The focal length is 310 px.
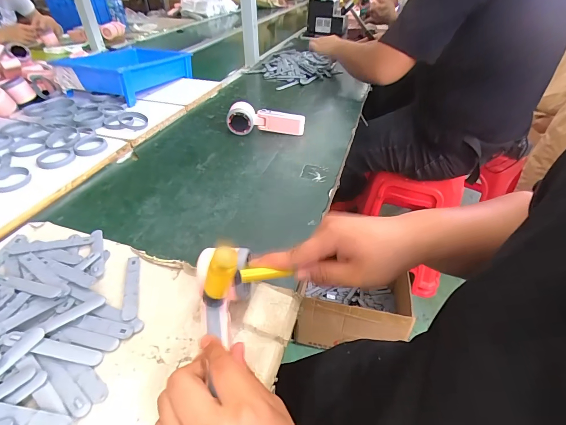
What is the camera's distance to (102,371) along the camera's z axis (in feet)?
0.98

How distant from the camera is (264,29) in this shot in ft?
7.48

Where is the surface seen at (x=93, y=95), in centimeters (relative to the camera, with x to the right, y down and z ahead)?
(-47.0, -28.9, 77.2)

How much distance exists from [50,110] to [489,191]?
148.2 cm

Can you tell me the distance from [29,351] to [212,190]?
12.41 inches

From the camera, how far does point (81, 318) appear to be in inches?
13.24

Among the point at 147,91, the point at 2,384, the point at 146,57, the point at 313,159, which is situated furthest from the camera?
the point at 146,57

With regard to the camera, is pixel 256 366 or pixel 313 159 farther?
pixel 313 159

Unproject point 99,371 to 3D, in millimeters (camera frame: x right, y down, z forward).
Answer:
(-176, 152, 298)

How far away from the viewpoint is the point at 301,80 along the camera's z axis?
0.95 m

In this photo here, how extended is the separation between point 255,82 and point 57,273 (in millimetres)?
784

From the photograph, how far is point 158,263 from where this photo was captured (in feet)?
1.31

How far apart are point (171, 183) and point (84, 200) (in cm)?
13.4

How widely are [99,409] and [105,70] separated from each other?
70.8cm

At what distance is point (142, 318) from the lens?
13.39 inches

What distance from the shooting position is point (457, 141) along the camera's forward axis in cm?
86.4

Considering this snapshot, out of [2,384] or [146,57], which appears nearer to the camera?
[2,384]

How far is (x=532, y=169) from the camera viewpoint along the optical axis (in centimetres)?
158.2

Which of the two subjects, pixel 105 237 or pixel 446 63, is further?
pixel 446 63

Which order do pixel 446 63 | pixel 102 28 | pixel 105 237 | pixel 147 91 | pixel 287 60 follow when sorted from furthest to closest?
pixel 102 28, pixel 287 60, pixel 147 91, pixel 446 63, pixel 105 237

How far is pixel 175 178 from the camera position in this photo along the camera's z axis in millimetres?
550

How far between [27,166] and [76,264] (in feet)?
0.93

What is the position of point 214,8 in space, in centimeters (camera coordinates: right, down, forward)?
(-51.5, -153.4, 234.8)
